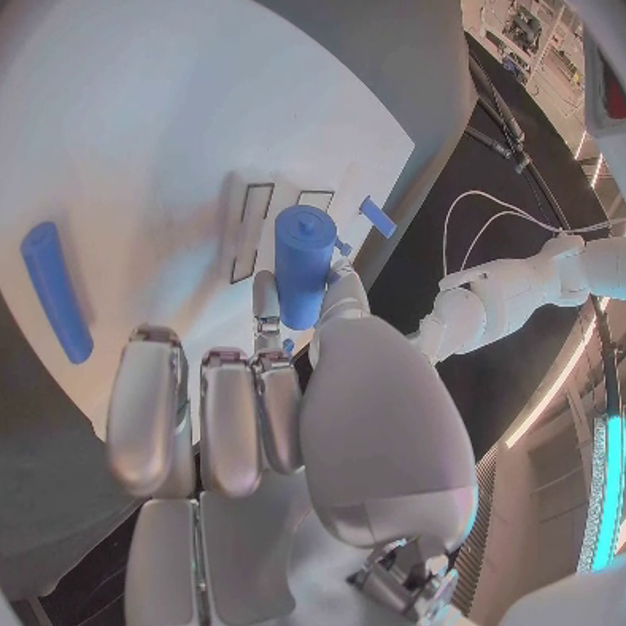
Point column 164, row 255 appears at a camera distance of 8.9 centimeters.
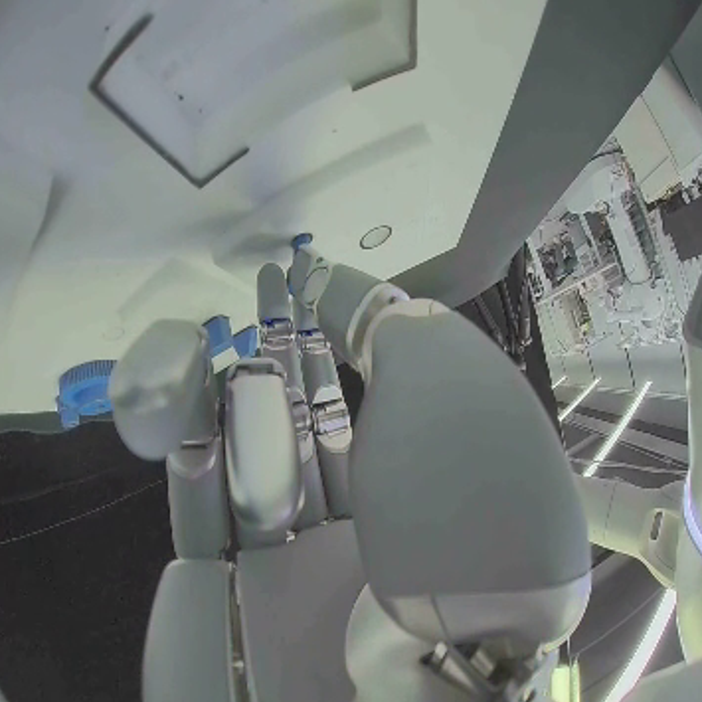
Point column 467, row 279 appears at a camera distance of 40.7 centimeters.
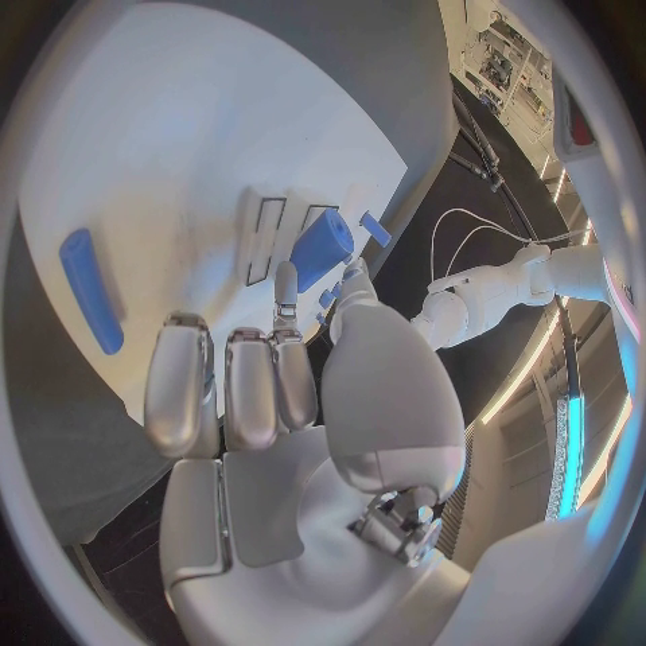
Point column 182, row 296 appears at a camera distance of 9.3 centimeters.
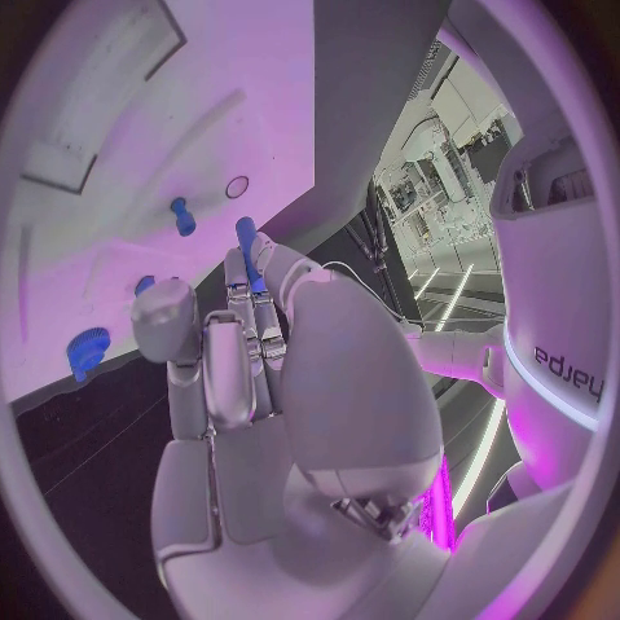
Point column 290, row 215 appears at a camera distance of 25.8 centimeters.
